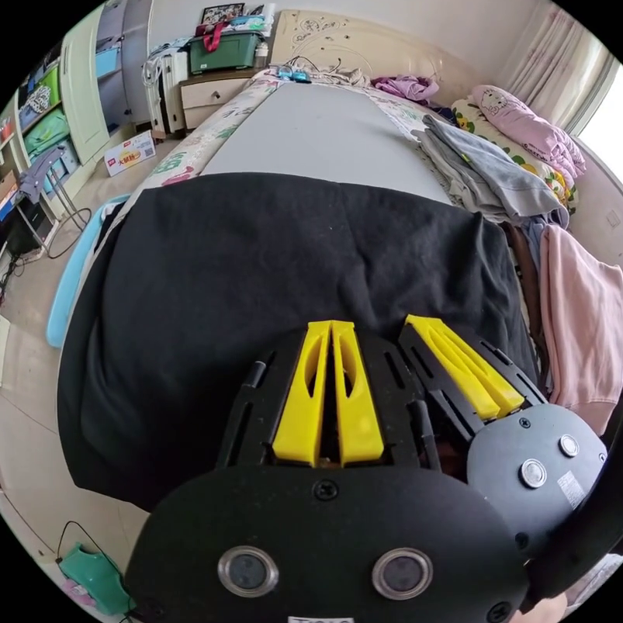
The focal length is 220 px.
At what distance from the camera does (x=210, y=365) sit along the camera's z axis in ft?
0.509

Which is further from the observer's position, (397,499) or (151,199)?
(151,199)

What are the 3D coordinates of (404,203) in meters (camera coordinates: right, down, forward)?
(0.127, -0.152, 0.266)

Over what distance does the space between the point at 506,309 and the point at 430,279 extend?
0.114 meters

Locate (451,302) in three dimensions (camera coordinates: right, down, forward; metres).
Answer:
(0.157, -0.011, 0.212)

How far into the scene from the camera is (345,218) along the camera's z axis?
0.239 m

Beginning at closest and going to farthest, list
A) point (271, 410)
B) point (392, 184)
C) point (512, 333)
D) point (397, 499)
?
point (397, 499) < point (271, 410) < point (512, 333) < point (392, 184)

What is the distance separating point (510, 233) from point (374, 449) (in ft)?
1.725

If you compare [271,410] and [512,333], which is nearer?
[271,410]

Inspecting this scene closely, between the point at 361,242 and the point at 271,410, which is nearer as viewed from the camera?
the point at 271,410

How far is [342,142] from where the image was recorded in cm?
39.3

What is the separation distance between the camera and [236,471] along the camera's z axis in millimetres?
49

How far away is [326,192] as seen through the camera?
0.254 meters

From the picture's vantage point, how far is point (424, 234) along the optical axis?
0.246 metres

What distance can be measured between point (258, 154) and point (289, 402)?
407mm

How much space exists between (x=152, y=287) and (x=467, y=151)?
2.145 feet

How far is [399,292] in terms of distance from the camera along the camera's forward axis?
0.210 m

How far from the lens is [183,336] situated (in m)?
0.160

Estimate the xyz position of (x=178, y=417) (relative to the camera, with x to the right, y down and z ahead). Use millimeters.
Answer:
(-101, 77, 135)

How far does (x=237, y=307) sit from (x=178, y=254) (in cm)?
9.1

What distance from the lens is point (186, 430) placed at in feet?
0.437

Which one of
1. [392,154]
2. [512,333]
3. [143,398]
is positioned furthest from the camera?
[392,154]
